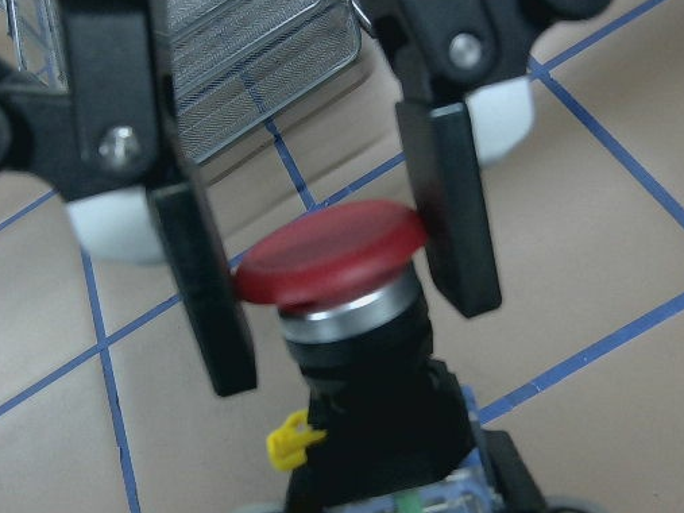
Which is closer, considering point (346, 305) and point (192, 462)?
point (346, 305)

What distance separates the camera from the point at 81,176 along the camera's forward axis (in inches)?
3.75

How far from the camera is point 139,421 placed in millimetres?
550

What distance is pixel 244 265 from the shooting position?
0.397 ft

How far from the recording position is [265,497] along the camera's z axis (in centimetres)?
47.6

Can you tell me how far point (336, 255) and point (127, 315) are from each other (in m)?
0.54

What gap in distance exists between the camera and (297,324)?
4.64 inches

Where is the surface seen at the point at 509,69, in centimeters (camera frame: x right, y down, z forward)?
(2.7, -3.0, 10.1)

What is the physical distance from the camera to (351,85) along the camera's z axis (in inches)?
24.94

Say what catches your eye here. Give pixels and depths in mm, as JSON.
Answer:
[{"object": "push-button", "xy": [329, 251], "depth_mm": 115}]

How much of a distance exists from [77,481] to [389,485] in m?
0.51

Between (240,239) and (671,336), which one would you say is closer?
(671,336)

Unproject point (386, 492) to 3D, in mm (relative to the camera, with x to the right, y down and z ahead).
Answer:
(9, 47, 126)

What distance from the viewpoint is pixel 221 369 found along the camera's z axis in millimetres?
109

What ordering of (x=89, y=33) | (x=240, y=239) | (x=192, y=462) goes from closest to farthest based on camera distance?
(x=89, y=33) → (x=192, y=462) → (x=240, y=239)

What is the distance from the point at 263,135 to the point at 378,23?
0.56 m

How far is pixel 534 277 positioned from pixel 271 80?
14.09 inches

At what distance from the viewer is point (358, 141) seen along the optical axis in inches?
23.53
